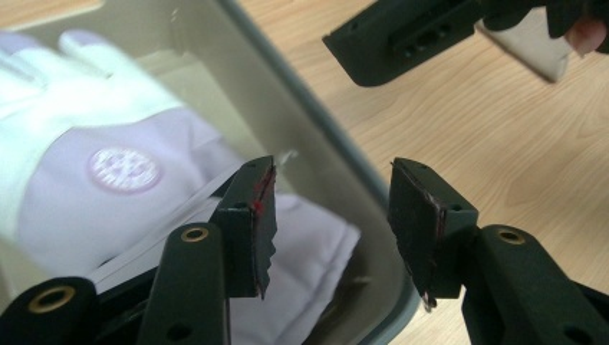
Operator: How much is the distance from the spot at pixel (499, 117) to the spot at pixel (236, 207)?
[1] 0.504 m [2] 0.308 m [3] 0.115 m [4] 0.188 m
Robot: 2
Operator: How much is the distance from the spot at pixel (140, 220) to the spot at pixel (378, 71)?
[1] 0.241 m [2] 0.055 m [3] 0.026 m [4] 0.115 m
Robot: 4
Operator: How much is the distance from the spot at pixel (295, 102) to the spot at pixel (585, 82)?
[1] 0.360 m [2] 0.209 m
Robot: 1
